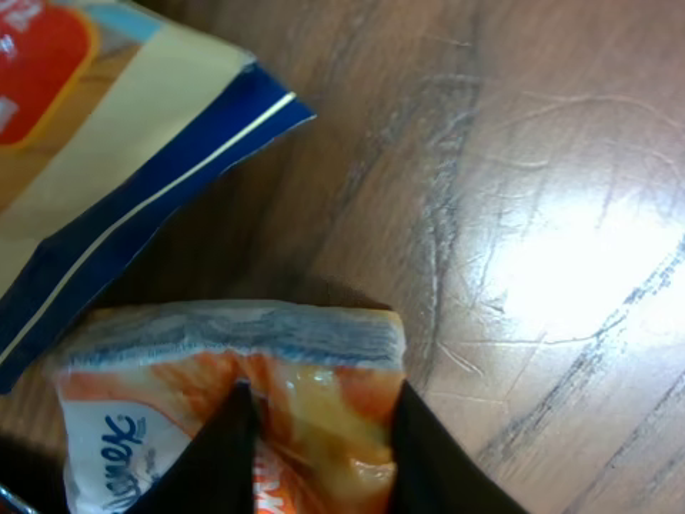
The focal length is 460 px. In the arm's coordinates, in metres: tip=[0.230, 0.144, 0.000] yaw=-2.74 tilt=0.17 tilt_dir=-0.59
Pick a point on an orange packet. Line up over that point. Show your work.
Orange packet: at (320, 356)
Going straight down, the gripper lands at: (314, 424)
Gap right in the image ~ 0.002 m
Gap up in the image ~ 0.021 m
Image right, in the arm's axes = (cos(yaw), sin(yaw)) = (cos(-2.74), sin(-2.74)) = (-0.920, -0.391)
Image up, in the arm's axes = (-sin(yaw), cos(yaw)) = (0.391, -0.920)
Move = gap right * image right + gap up * image up = 0.002 * (-0.920, -0.391) + 0.021 * (0.391, -0.920) = (0.006, -0.020) m
Goal = tip + move = (0.230, 0.144) + (0.006, -0.020) = (0.236, 0.124) m
Distance to move = sqrt(0.006**2 + (-0.020)**2) = 0.021 m
Lined up to begin with (within 0.02 m)? 0.021 >= 0.02, so no
